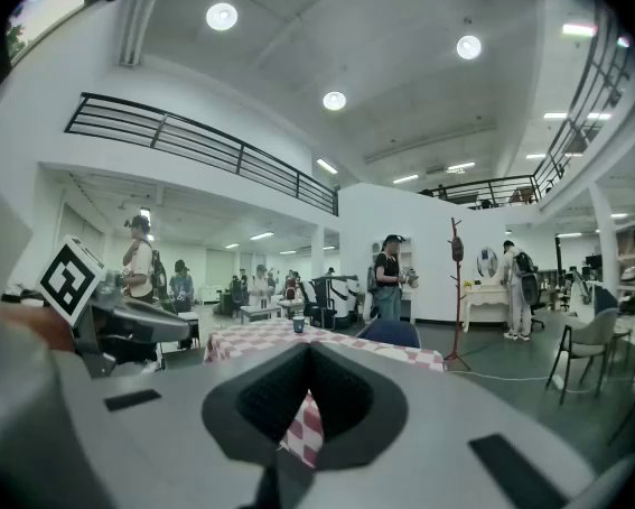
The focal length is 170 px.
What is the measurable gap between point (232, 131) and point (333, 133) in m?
3.238

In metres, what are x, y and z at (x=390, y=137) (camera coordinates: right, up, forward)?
(2.577, 4.099, 5.063)

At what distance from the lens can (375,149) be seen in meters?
5.752

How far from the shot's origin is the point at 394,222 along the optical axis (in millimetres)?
3833

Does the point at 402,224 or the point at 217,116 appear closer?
the point at 217,116

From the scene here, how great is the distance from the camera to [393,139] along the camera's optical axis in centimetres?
513.6

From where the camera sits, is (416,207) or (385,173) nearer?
(416,207)

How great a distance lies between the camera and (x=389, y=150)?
575.4cm

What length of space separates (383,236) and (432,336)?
7.956ft

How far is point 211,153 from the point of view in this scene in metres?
2.429

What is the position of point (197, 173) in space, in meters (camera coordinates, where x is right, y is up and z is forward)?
(-1.873, 1.305, 2.176)

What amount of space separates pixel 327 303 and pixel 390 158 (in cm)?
634.2

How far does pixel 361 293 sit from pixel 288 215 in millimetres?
2417

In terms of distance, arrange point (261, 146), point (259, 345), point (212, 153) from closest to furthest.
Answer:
point (259, 345), point (212, 153), point (261, 146)

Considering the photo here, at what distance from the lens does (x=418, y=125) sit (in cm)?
431.7

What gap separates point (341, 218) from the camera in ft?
15.886

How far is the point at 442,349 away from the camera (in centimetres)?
199.6

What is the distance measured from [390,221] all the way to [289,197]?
2.424 meters

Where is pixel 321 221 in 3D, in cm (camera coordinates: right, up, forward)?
(11.9, 85.0, 430.7)

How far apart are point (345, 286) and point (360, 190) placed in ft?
9.050

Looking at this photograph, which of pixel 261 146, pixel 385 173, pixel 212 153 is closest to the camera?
pixel 212 153

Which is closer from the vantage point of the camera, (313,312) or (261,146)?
(313,312)

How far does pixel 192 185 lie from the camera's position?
83.75 inches
